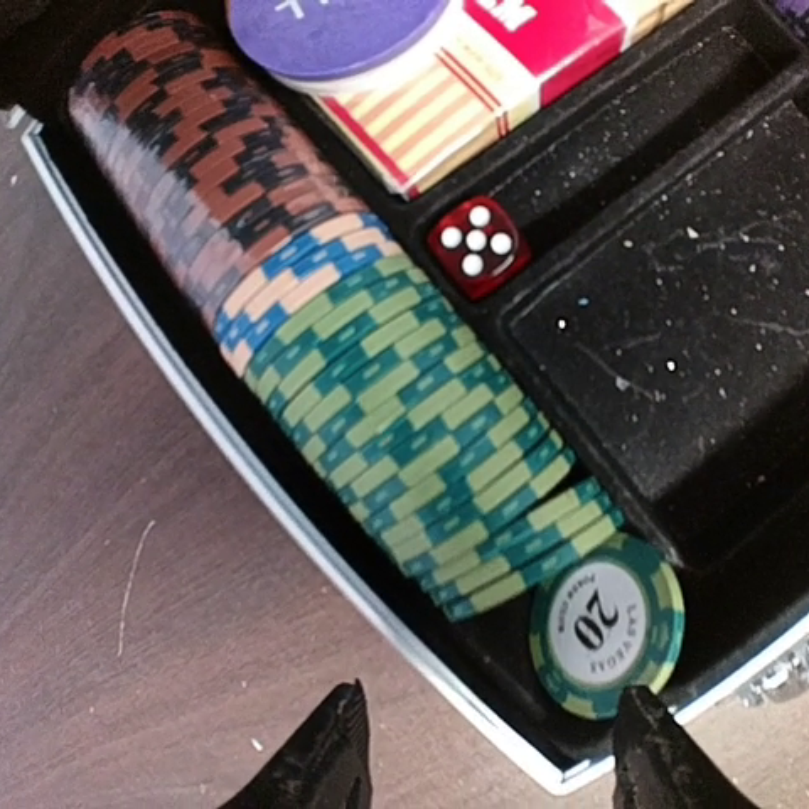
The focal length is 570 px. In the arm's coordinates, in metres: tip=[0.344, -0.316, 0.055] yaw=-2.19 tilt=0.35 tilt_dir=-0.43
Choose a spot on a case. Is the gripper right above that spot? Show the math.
Case: pixel (776, 319)
Where the gripper would land: (496, 667)
Offset right in the picture: about 0.063 m
Offset up in the picture: about 0.075 m
Picture right, in the arm's axes = (cos(yaw), sin(yaw)) = (cos(-2.19), sin(-2.19)) = (-0.580, -0.814)
Picture up, in the arm's axes = (-sin(yaw), cos(yaw)) = (0.814, -0.580)
Move = offset right * picture right + offset up * picture up = 0.063 * (-0.580, -0.814) + 0.075 * (0.814, -0.580) = (0.025, -0.095) m
Target = tip + move = (0.344, -0.316) + (0.025, -0.095) = (0.369, -0.411) m
Length of the move = sqrt(0.025^2 + (-0.095)^2) = 0.098 m
Lined up (within 0.02 m)? 0.098 >= 0.02, so no
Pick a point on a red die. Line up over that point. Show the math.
Red die: pixel (477, 246)
Where the gripper would land: (496, 667)
Offset right in the picture: about -0.004 m
Offset up in the picture: about 0.085 m
Picture right, in the arm's axes = (cos(yaw), sin(yaw)) = (cos(-2.19), sin(-2.19)) = (-0.580, -0.814)
Picture up, in the arm's axes = (-sin(yaw), cos(yaw)) = (0.814, -0.580)
Move = offset right * picture right + offset up * picture up = -0.004 * (-0.580, -0.814) + 0.085 * (0.814, -0.580) = (0.072, -0.046) m
Target = tip + move = (0.344, -0.316) + (0.072, -0.046) = (0.416, -0.362) m
Length of the move = sqrt(0.072^2 + (-0.046)^2) = 0.085 m
Already lined up (within 0.02 m)? 0.085 >= 0.02, so no
